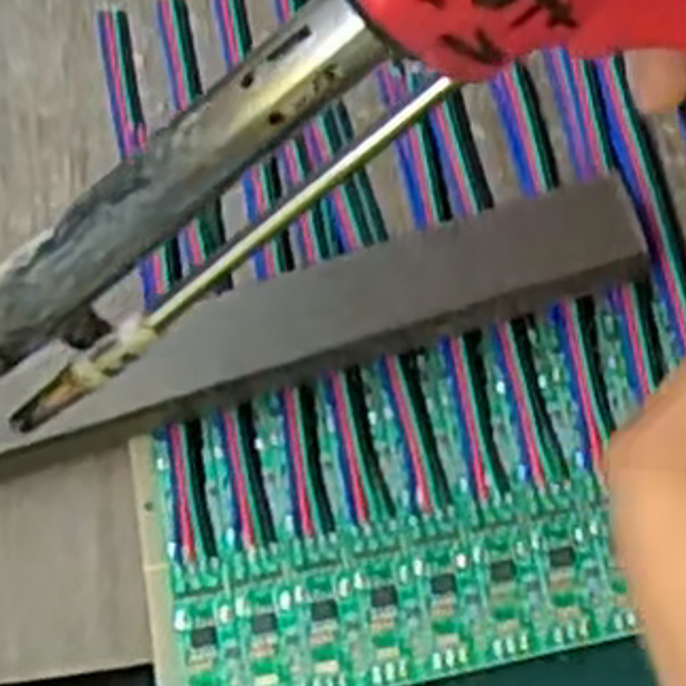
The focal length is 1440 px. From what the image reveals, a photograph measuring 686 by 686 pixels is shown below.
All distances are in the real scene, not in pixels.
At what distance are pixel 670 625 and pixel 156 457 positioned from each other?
0.465 ft

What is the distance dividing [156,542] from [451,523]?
6.0 centimetres

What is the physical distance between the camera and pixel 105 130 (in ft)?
1.080

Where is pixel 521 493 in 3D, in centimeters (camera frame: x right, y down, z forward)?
(3.6, 3.0, 29.3)

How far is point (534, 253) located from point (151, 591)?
0.102m

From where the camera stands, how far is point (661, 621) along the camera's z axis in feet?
0.624

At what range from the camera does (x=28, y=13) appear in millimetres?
340

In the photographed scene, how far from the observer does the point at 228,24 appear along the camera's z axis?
0.335 meters

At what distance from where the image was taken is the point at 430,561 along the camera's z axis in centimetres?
29.1

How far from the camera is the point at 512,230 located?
11.29 inches

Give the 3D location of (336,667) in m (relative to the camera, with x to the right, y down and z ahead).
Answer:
(-0.001, 0.063, 0.287)

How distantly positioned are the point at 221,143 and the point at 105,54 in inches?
5.68

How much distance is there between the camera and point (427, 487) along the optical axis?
296 mm

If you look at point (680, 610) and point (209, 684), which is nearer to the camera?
point (680, 610)

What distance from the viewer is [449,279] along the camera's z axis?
288mm

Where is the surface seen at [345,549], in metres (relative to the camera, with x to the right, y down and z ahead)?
(0.001, 0.041, 0.295)

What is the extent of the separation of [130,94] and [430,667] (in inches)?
5.61

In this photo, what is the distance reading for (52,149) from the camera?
1.080 ft

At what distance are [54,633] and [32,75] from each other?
0.410 ft
